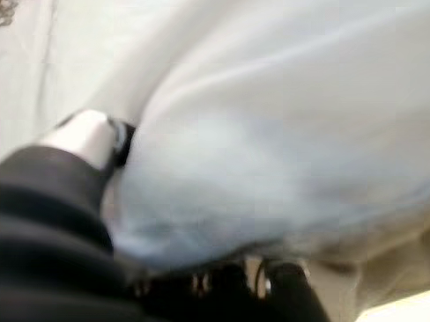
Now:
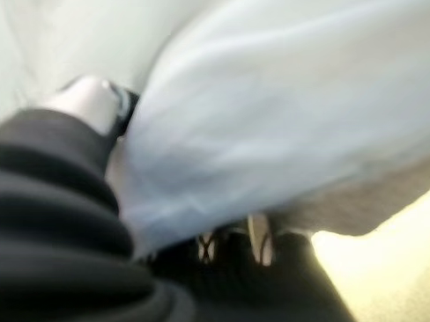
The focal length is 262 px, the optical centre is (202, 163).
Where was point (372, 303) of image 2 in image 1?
out of view
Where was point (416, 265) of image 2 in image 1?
out of view
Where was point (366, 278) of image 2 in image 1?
out of view
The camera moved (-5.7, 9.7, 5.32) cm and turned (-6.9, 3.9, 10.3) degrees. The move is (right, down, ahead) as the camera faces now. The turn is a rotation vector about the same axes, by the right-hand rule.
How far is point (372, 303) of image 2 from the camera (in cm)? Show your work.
Same point in image 1: out of view, so can't triangulate
Depth by eye ~ 40.4 cm
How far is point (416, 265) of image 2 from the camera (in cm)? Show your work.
Same point in image 1: out of view, so can't triangulate
Depth by eye ~ 39.3 cm
